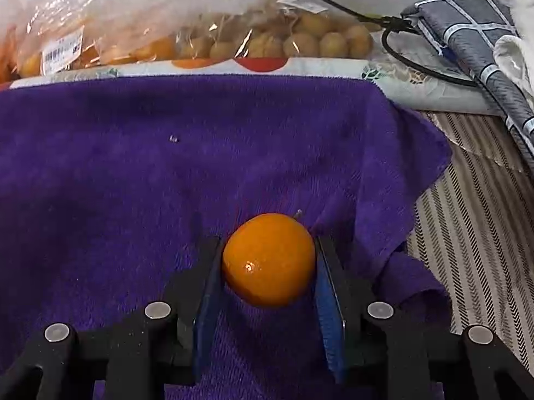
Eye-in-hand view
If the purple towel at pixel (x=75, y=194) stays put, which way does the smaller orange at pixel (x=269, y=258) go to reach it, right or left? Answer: Left.
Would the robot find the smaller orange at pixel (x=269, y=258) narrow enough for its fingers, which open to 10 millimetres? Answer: No.
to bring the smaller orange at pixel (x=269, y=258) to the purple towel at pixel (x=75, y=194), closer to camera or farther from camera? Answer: Farther.
